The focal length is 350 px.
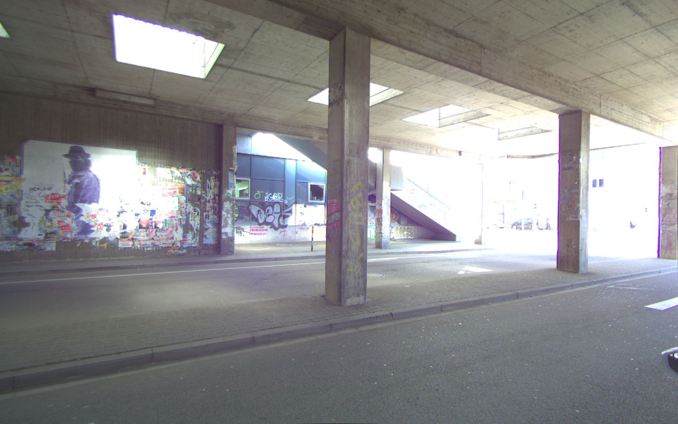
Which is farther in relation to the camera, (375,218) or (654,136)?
(375,218)

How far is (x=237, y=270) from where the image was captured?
358 inches

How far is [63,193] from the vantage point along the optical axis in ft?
33.0

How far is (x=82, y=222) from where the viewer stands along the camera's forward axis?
10.3m

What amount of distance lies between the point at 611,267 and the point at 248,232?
539 inches

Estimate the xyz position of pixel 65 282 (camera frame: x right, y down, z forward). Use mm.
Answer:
(-5706, 1361, 7198)

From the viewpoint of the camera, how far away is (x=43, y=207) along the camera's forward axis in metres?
9.86

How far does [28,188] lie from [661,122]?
790 inches

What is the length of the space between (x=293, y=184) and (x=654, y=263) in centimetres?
1414

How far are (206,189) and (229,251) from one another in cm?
222

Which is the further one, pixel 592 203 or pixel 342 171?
pixel 592 203

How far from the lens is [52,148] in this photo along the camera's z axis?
9.95 meters

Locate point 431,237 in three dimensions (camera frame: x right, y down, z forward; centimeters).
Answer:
(542, 133, 2095)

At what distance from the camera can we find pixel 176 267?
9.54 meters

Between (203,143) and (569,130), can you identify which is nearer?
(569,130)

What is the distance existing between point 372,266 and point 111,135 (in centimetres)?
885

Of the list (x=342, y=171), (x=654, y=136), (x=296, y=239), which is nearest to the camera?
(x=342, y=171)

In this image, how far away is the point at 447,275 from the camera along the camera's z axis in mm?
7930

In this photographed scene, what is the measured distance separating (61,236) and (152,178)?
2881mm

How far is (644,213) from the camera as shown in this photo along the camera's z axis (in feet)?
130

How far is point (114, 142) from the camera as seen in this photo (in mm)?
10714

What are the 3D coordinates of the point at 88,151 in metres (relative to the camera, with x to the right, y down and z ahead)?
(-7.54, -1.81, 10.36)

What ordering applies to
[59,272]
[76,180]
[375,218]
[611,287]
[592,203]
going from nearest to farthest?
1. [611,287]
2. [59,272]
3. [76,180]
4. [375,218]
5. [592,203]
